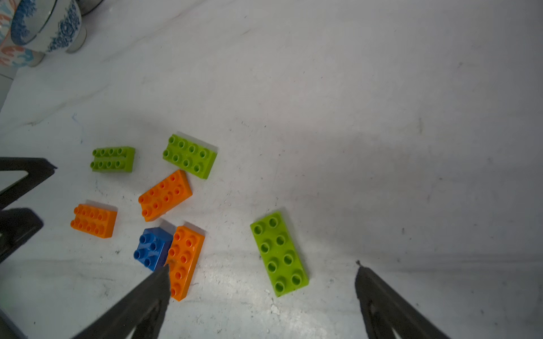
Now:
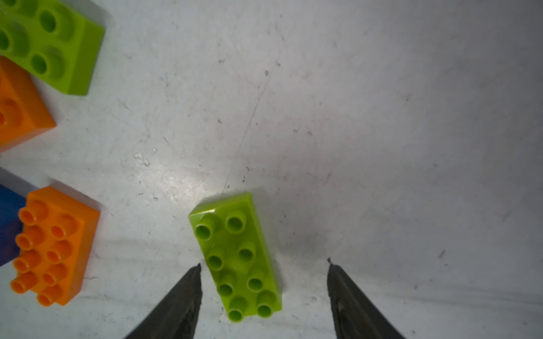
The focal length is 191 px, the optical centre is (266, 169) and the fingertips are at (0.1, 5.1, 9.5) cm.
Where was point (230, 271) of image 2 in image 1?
[274, 258]
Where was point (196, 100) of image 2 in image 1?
[251, 172]
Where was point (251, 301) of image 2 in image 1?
[288, 277]
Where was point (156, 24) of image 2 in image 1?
[235, 147]
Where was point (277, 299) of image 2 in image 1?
[304, 275]
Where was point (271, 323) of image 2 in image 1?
[308, 310]
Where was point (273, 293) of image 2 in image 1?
[301, 271]
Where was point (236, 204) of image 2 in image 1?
[272, 214]
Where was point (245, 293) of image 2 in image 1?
[283, 272]
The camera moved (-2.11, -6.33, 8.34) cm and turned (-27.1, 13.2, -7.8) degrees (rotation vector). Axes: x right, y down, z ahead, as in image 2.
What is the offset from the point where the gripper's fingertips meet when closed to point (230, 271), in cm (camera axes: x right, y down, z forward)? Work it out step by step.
In image 1: (274, 258)
Lens distortion: small
Without the rotation = (274, 258) rotated by (27.1, -13.2, 7.8) degrees = (225, 160)
Parallax in y = 160 - 271 = -111 px
Pixels from centre = 160 - 169 = -9 px
Depth = (focal length * move down - pixels from centre * move ahead) / parallax = (191 * (-6.33) - (-9) * 8.34) / (-111) = (-1209.03 - (-75.06)) / (-111) = -1133.97 / (-111) = 10.2 cm
Right of the camera ≈ -1.9 cm
Down from the camera ≈ 5.1 cm
Offset = (right, down, depth) - fingertips = (-1.9, 5.1, 10.2) - (0.1, 5.1, 9.5) = (-2.0, 0.0, 0.7) cm
Would closing now pinch that exact spot? maybe
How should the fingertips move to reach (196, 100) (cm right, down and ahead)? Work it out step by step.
In image 1: (251, 172)
Lens distortion: small, but non-square pixels can throw off triangulation
Estimated depth ≈ 8.8 cm
Right of the camera ≈ -3.3 cm
Down from the camera ≈ -3.0 cm
Offset = (right, down, depth) - fingertips = (-3.3, -3.0, 8.8) - (0.1, 5.1, 9.5) = (-3.4, -8.1, -0.7) cm
Would closing now pinch that exact spot? no
